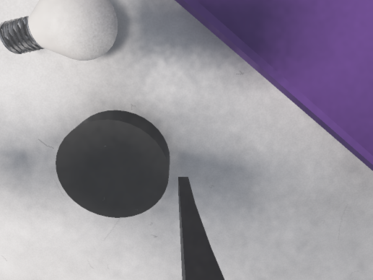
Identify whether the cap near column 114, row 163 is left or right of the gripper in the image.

right

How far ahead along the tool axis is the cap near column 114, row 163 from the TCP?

about 0.011 m

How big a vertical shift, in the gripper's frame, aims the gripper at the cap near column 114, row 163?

up 0.003 m

